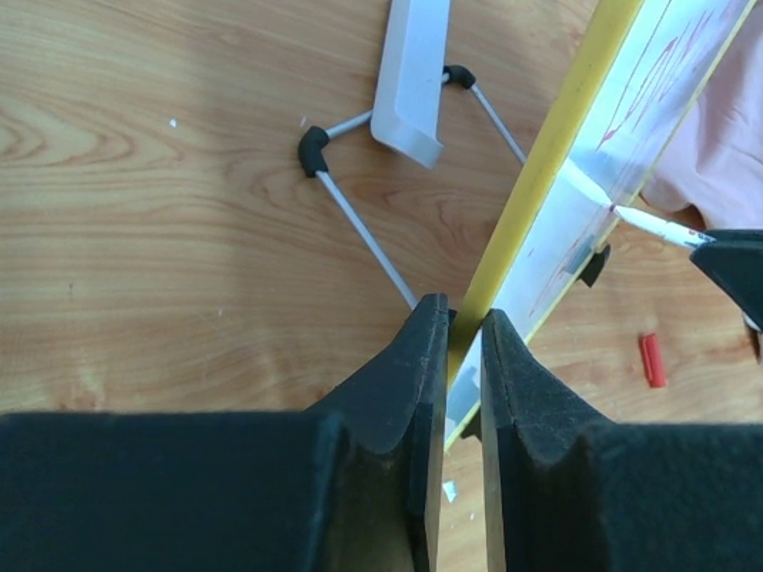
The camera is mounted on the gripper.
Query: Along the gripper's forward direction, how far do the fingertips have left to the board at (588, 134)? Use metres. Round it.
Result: Approximately 0.01 m.
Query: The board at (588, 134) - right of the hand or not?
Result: Yes.
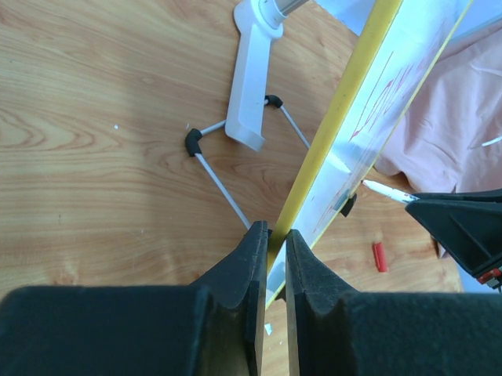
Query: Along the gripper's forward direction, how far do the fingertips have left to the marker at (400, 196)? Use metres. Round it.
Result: Approximately 0.12 m.
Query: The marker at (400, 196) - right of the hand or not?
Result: Yes.
